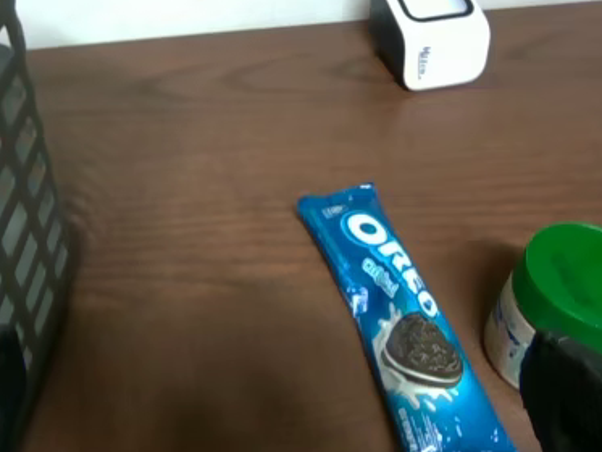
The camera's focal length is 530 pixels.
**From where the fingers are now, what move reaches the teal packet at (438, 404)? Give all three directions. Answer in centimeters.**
Right: 8.8 cm; down: 15.4 cm; forward: 11.7 cm.

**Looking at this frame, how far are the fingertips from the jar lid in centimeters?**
22.4 cm.

